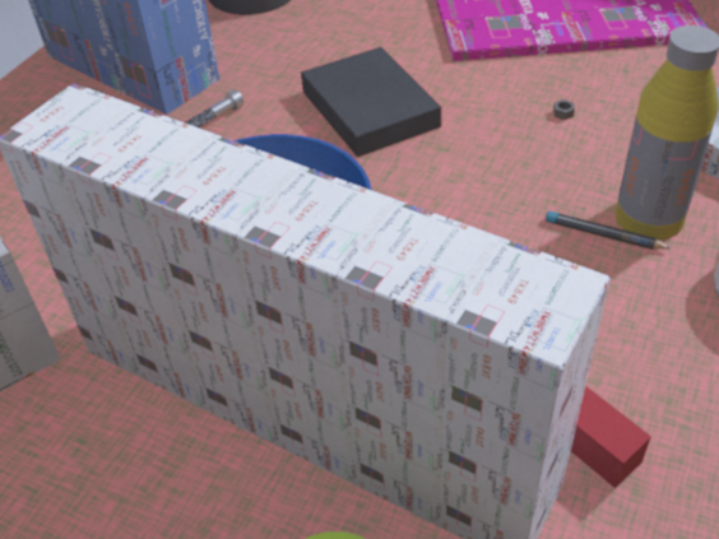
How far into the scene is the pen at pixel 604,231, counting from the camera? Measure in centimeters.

60.6cm.

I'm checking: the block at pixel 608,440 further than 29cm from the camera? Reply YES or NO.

YES

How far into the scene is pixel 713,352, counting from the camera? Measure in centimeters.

The camera is 53.8cm from pixel 713,352.

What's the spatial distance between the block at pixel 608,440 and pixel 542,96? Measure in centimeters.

It's about 35.6cm.

